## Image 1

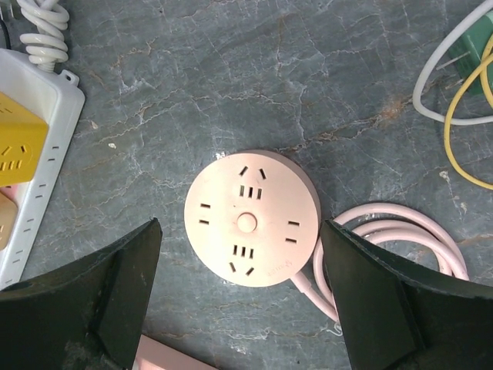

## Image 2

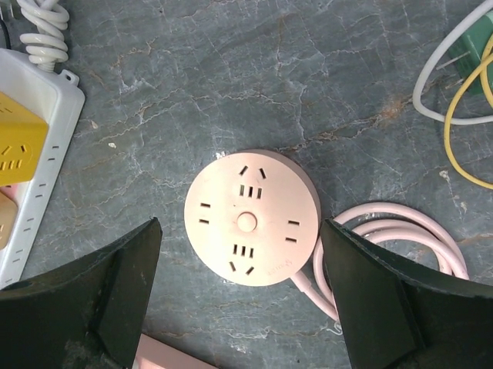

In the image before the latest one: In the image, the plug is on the left.
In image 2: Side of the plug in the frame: left.
